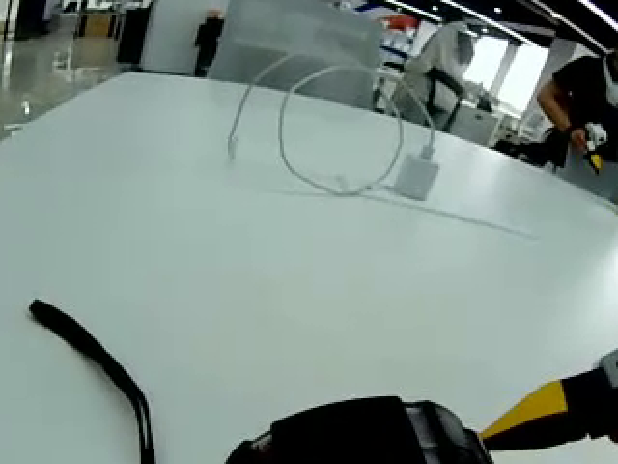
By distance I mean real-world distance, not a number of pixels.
direct distance the point at (149,314)–the point at (199,60): 4.83m
distance camera to the point at (412,26): 5.78m
the point at (317,116)–the point at (518,294) distance: 0.59m
the point at (518,294) distance from lens: 0.37m
the point at (520,58) distance from the point at (87,12): 6.45m
